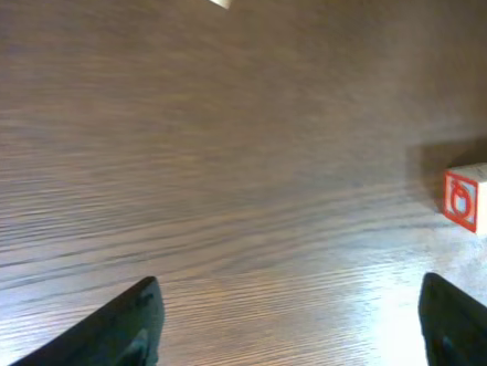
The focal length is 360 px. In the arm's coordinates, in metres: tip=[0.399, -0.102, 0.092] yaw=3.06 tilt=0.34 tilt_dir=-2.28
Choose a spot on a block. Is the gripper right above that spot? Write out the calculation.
Block: at (485, 187)
Going straight down, the gripper lands at: (253, 195)
Error right in the image: about 0.118 m
Error up in the image: about 0.007 m
Image right, in the arm's axes = (cos(yaw), sin(yaw)) = (cos(3.06), sin(3.06)) = (-0.997, 0.082)
Image up, in the arm's axes = (-sin(yaw), cos(yaw)) = (-0.082, -0.997)
Move = error right * image right + error up * image up = 0.118 * (-0.997, 0.082) + 0.007 * (-0.082, -0.997) = (-0.118, 0.003) m
Goal = tip + move = (0.399, -0.102) + (-0.118, 0.003) = (0.281, -0.099) m
Length of the move = sqrt((-0.118)^2 + 0.003^2) = 0.118 m
Lined up (within 0.02 m)? 0.118 >= 0.02, so no
